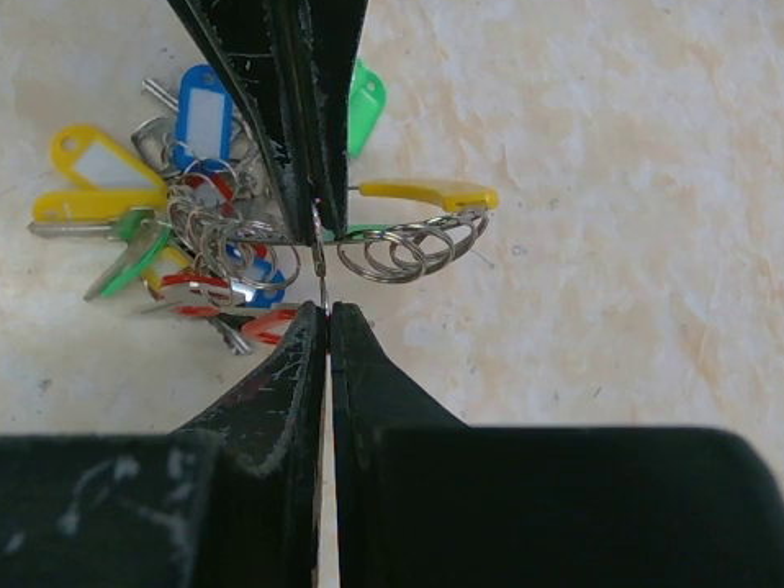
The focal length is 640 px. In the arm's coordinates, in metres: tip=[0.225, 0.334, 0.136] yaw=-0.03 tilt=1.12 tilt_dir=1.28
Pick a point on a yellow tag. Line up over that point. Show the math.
Yellow tag: at (82, 151)
Spot straight below the gripper: (192, 328)
Error right in the image ≈ -0.047 m
Error up in the image ≈ 0.067 m
Image right, in the arm's axes = (cos(yaw), sin(yaw)) = (cos(-0.03), sin(-0.03)) = (1.000, -0.030)
Image up, in the arm's axes = (-sin(yaw), cos(yaw)) = (0.030, 1.000)
Move = error right · image right + error up · image up = -0.047 · (1.000, -0.030) + 0.067 · (0.030, 1.000) = (-0.045, 0.068) m
Goal = tip + move = (0.225, 0.334) + (-0.045, 0.068) = (0.180, 0.402) m
Distance to move = √((-0.045)² + 0.068²) = 0.082 m
Already lined up (within 0.02 m)? 0.082 ≥ 0.02, so no
